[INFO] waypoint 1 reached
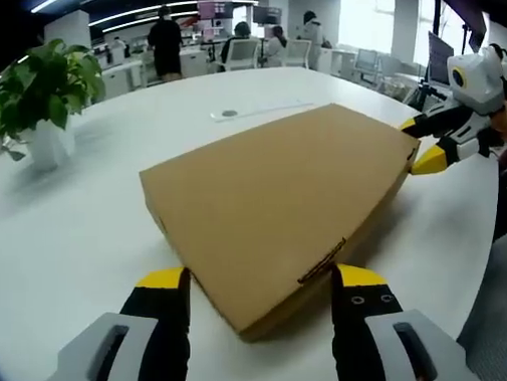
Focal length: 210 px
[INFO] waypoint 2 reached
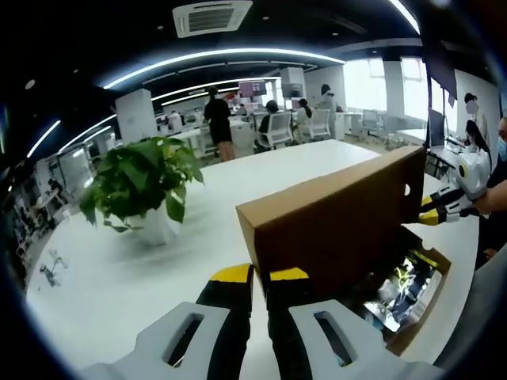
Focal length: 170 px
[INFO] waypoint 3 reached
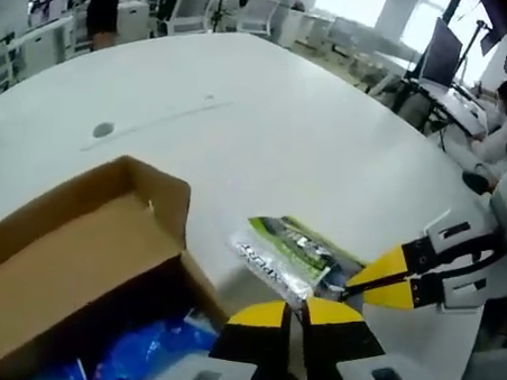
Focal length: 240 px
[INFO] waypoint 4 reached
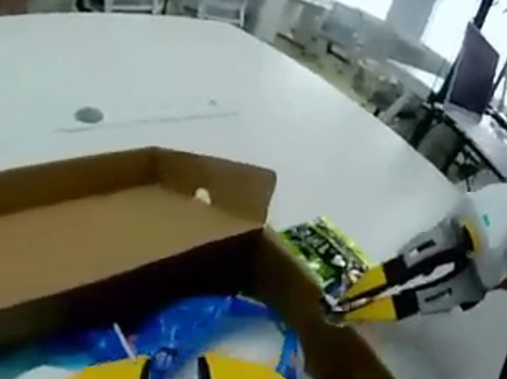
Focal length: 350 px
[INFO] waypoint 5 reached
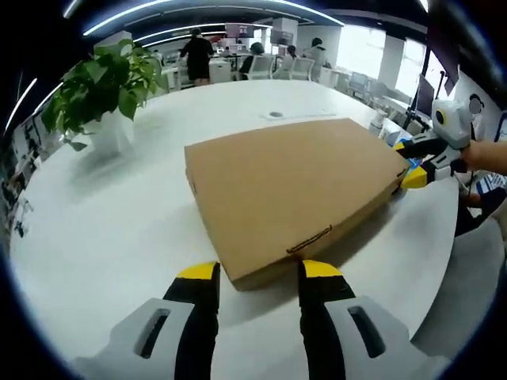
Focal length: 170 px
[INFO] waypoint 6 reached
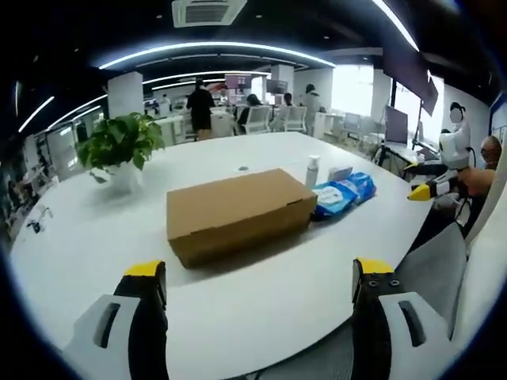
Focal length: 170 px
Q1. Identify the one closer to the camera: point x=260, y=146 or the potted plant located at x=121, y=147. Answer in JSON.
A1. {"estimate": "potted plant located at x=121, y=147"}

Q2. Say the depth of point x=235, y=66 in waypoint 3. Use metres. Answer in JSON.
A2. {"estimate_m": 0.573}

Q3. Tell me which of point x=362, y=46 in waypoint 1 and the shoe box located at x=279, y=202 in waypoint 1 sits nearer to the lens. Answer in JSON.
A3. {"estimate": "shoe box located at x=279, y=202 in waypoint 1"}

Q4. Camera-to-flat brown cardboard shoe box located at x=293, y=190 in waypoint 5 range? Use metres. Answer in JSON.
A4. {"estimate_m": 0.131}

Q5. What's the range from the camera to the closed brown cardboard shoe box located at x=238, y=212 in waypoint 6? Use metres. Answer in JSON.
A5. {"estimate_m": 0.288}

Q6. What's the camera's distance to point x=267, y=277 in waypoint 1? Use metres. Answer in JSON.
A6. {"estimate_m": 0.100}

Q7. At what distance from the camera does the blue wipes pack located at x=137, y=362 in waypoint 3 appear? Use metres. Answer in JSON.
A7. {"estimate_m": 0.108}

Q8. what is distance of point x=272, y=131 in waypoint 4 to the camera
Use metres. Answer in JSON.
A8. {"estimate_m": 0.569}

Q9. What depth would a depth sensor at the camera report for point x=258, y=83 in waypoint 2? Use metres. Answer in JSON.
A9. {"estimate_m": 2.985}

